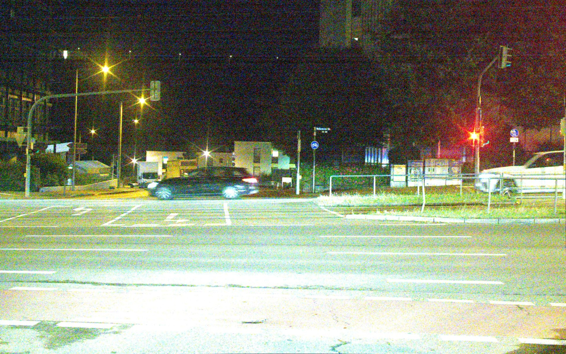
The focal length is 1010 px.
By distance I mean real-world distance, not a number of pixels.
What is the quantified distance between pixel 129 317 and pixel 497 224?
14590 mm

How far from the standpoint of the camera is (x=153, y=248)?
17934mm

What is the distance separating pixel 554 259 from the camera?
16456mm

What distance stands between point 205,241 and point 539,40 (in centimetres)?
3850

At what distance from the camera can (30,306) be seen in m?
10.5

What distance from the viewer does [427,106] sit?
5411 centimetres

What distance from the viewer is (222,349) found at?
8.45m

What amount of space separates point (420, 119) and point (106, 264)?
37.9 meters

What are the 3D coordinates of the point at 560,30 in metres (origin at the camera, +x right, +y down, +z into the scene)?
(14.42, -7.31, 52.09)

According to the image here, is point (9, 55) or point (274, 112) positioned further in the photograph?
point (274, 112)

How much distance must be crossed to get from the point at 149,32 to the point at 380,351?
24004 mm

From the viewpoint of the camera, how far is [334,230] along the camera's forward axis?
21.5 m

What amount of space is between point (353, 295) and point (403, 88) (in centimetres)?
4047

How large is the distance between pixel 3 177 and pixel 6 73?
1347 cm

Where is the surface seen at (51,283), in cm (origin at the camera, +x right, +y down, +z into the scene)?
(-289, 138, 1271)

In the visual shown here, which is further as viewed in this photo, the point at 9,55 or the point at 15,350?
the point at 9,55

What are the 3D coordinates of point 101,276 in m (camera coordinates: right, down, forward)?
(-2.40, 1.37, 13.46)

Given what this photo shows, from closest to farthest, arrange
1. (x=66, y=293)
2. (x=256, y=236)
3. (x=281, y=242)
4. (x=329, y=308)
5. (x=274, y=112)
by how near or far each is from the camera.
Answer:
(x=329, y=308)
(x=66, y=293)
(x=281, y=242)
(x=256, y=236)
(x=274, y=112)

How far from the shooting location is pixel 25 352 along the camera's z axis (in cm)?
819

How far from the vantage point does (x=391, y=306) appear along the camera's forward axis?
11274mm

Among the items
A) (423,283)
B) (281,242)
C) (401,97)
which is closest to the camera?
(423,283)

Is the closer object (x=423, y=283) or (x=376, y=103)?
(x=423, y=283)

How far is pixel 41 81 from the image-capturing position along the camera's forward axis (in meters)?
74.5
